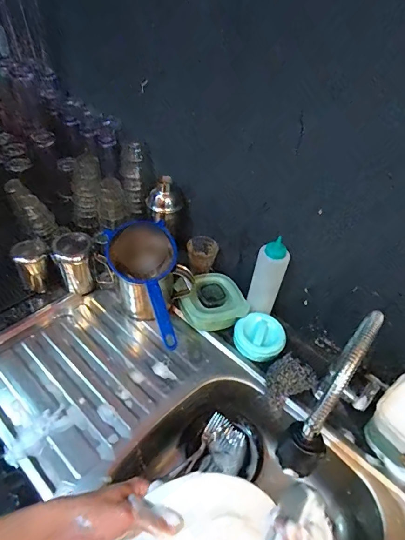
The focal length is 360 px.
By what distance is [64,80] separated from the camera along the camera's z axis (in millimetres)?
953

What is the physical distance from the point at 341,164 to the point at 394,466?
1.638 feet

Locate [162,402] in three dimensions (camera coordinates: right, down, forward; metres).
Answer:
(-0.071, 0.234, 0.643)

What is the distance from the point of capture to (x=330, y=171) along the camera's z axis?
595 millimetres

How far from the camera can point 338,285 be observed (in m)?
0.675

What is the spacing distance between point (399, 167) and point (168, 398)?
0.530 meters

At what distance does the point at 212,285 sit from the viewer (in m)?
0.796

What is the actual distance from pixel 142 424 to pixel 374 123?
1.970 ft

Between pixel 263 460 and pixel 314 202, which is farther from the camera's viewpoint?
pixel 263 460

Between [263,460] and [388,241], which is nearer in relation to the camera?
[388,241]

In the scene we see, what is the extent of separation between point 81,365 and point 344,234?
526 millimetres

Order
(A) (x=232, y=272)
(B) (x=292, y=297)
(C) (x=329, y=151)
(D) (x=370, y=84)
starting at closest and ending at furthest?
(D) (x=370, y=84)
(C) (x=329, y=151)
(B) (x=292, y=297)
(A) (x=232, y=272)

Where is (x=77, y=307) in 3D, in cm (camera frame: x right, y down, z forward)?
(-26.7, 7.9, 78.0)

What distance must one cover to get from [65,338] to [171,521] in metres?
0.456

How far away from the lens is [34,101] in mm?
981

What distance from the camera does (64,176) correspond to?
3.090 feet

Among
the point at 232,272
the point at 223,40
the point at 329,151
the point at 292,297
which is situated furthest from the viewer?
the point at 232,272

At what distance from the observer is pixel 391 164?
0.541 m

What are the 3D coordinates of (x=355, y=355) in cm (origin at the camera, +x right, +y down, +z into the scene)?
(16.5, 9.2, 39.0)

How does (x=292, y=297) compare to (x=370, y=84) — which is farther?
(x=292, y=297)

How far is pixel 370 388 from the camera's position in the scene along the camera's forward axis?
0.598 m

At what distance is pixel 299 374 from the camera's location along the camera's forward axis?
66.8 cm

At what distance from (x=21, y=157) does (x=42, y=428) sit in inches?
26.11
